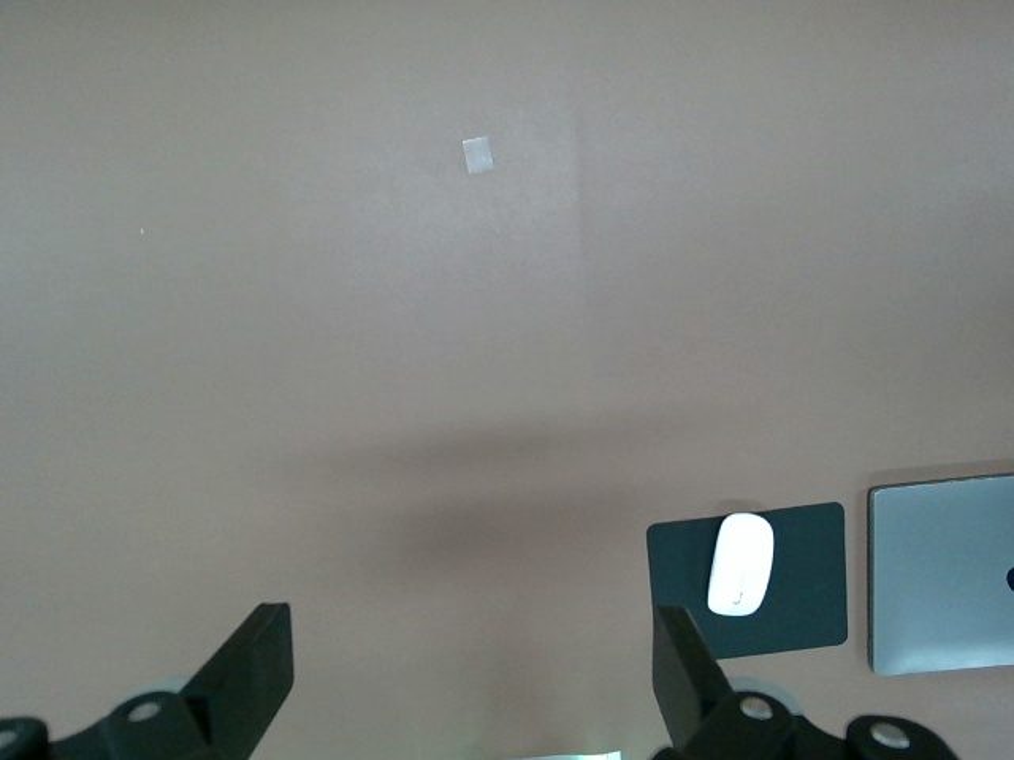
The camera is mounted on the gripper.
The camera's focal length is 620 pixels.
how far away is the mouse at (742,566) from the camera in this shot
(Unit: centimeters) 62.5 centimeters.
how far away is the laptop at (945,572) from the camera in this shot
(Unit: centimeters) 64.1 centimeters.
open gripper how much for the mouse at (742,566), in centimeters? 6.0 centimeters.
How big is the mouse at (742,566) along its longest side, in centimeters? 11.2 centimeters.
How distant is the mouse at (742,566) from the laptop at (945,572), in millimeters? 221 millimeters.
